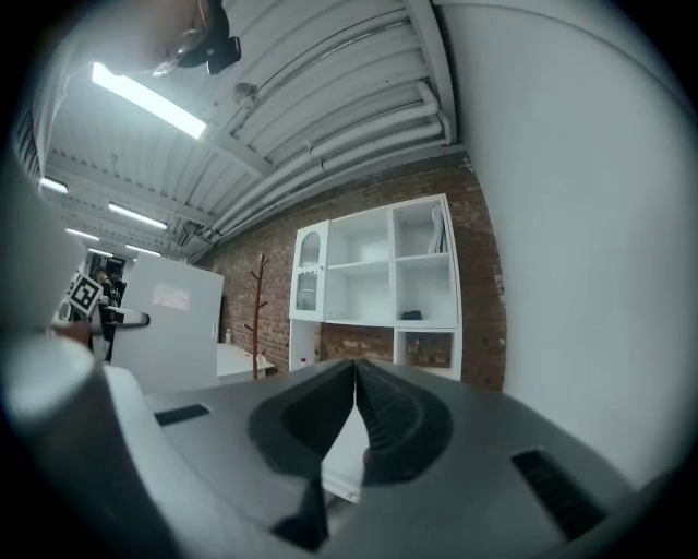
* **camera-to-shelf at (376, 278) distance:** 1077 millimetres.
* **camera-to-spot at pixel (369, 159) distance:** 1226 millimetres.
* **camera-to-spot at pixel (292, 364) distance:** 1010 millimetres.
* **camera-to-spot at pixel (314, 152) distance:** 1128 millimetres.
* **camera-to-spot at pixel (409, 233) distance:** 1038 millimetres.
* **camera-to-spot at pixel (429, 382) distance:** 69 millimetres.
* **nearer of the spot at pixel (329, 165) and the spot at pixel (319, 250):** The spot at pixel (319, 250).
